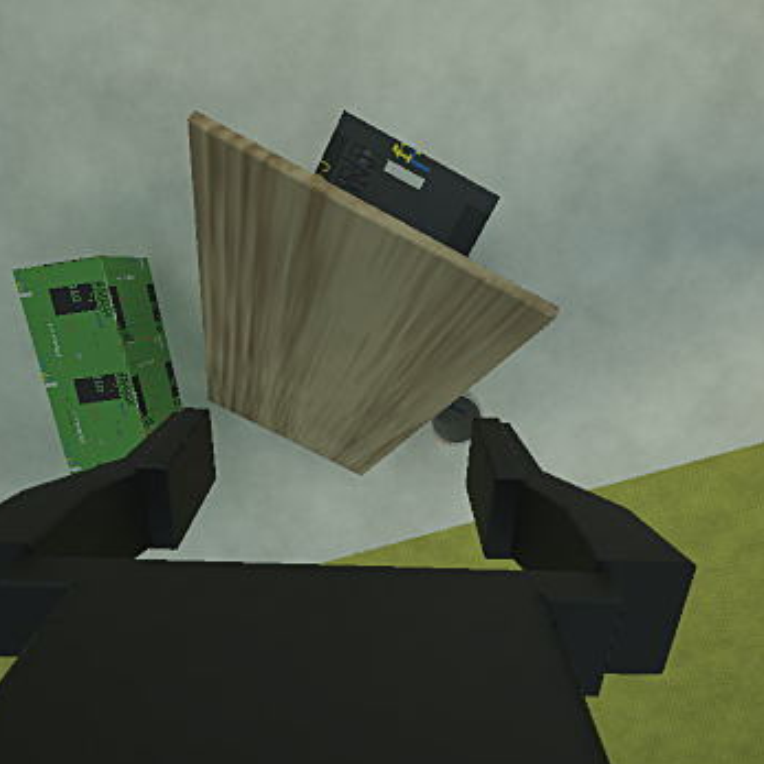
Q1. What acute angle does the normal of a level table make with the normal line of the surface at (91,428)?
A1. ~0 deg

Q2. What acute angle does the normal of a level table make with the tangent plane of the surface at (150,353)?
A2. ~0 deg

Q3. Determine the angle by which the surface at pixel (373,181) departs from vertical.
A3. ~90 deg

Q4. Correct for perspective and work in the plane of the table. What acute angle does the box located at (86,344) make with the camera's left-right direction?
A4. ~81 deg

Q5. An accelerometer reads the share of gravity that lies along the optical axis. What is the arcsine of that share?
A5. ~77 deg

